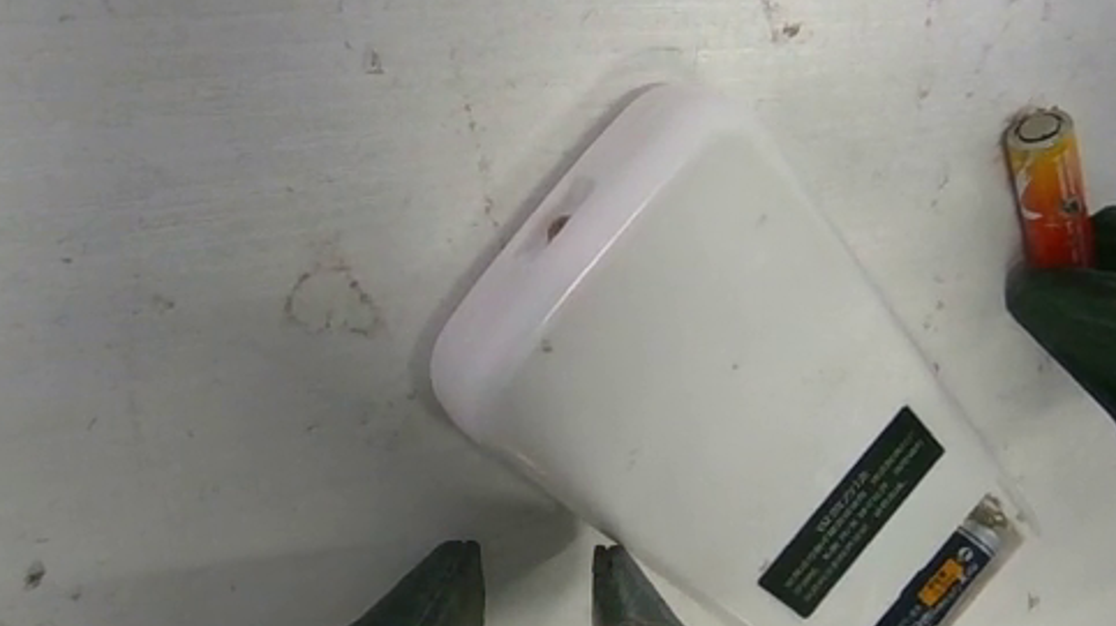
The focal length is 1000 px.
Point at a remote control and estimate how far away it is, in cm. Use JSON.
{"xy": [703, 377], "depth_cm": 13.5}
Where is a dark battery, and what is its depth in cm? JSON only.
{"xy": [930, 601], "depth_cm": 18.7}
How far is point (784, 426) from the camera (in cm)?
14.6
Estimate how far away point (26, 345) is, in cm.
10.9
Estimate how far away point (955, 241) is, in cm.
17.4
